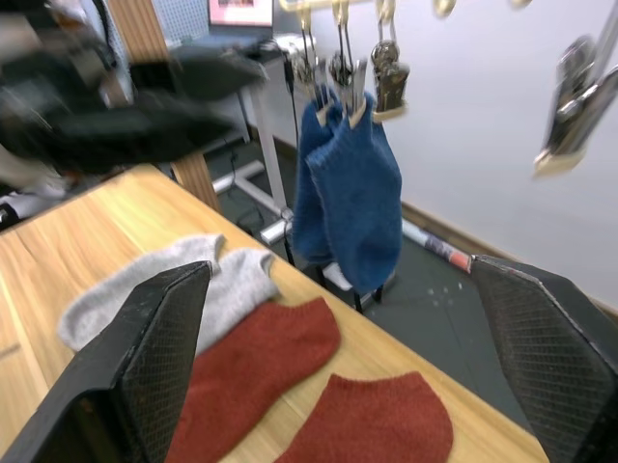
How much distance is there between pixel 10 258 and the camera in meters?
0.482

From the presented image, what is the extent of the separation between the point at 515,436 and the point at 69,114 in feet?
1.064

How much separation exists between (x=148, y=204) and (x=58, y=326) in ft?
0.720

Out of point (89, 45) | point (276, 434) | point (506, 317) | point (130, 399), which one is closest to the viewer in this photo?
point (130, 399)

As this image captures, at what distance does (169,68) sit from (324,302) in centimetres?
23.8

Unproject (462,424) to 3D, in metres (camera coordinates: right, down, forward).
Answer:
(0.108, 0.139, 0.265)

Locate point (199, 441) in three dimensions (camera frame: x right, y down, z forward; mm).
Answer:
(-79, 154, 269)

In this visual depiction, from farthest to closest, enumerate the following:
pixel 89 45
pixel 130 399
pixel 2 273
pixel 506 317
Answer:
pixel 2 273, pixel 89 45, pixel 506 317, pixel 130 399

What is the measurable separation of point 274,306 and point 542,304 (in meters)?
0.300

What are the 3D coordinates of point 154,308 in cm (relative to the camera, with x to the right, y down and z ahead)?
(-3.0, 1.5, 7.2)

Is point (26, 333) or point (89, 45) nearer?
point (89, 45)

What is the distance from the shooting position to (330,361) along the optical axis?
32.0 centimetres

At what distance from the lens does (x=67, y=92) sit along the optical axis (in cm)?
16.0

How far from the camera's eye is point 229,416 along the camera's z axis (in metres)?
0.283

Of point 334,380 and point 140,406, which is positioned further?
point 334,380

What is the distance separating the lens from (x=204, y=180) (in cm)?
62.8

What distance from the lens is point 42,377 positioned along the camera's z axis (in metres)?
0.340

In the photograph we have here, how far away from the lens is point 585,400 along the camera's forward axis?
62mm

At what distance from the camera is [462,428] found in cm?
26.3

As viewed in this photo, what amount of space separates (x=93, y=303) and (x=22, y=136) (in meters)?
0.279

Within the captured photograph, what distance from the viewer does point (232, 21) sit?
1299 millimetres

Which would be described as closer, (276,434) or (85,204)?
(276,434)
